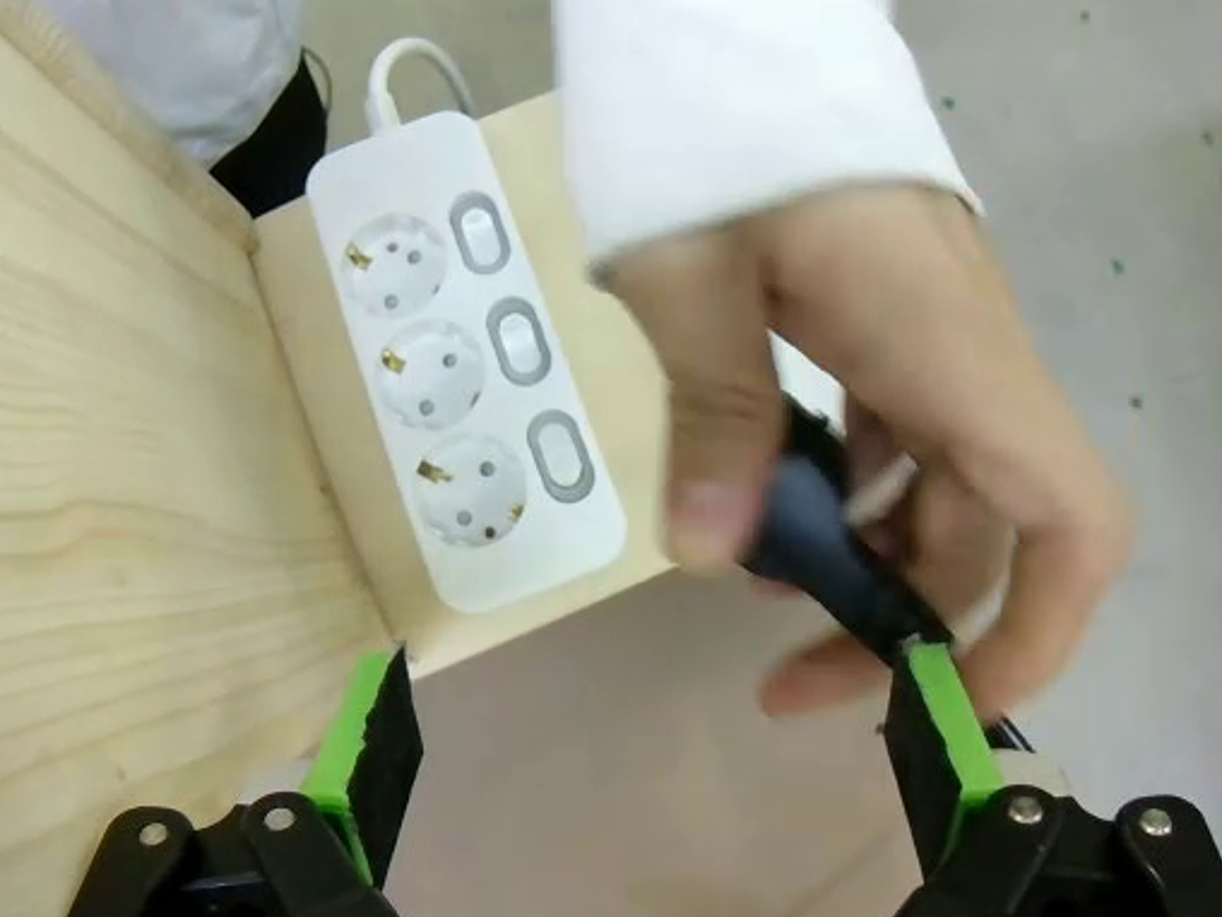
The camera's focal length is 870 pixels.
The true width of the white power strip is 6.8 cm.
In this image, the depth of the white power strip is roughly 28.7 cm.
